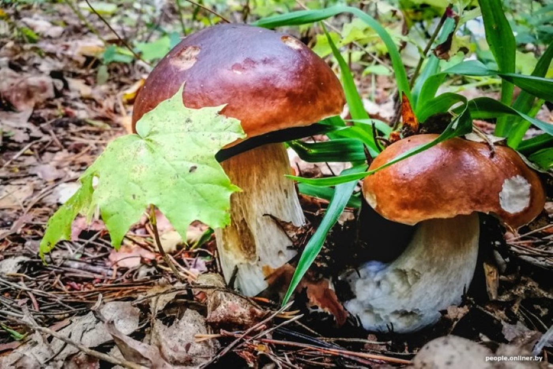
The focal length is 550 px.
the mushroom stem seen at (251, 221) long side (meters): 0.089
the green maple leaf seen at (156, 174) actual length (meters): 0.104
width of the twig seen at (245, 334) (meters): 0.002
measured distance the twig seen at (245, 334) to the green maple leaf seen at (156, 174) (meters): 0.093
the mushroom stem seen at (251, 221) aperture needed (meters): 0.043
